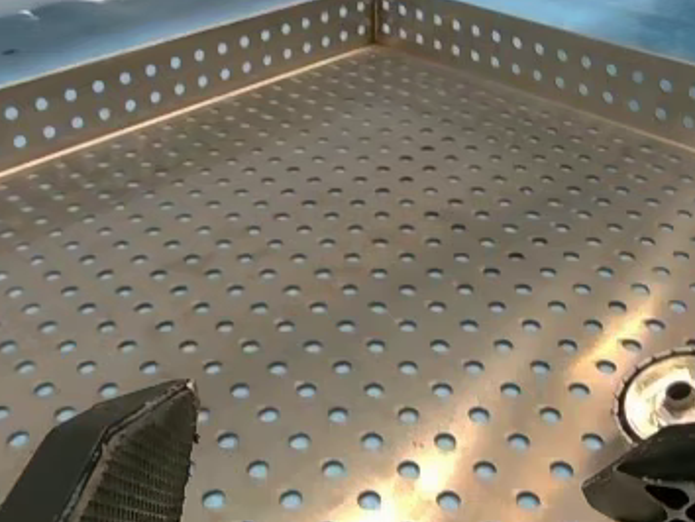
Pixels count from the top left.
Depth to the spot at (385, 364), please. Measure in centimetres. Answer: Its depth is about 26.1 cm.
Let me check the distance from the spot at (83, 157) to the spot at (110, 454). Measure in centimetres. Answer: 33.7 cm
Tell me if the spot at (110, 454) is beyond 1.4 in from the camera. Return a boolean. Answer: true
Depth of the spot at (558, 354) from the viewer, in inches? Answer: Around 10.3 in.
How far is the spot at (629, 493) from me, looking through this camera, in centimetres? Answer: Its depth is about 19.1 cm.
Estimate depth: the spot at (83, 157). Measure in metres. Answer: That's 0.390 m.
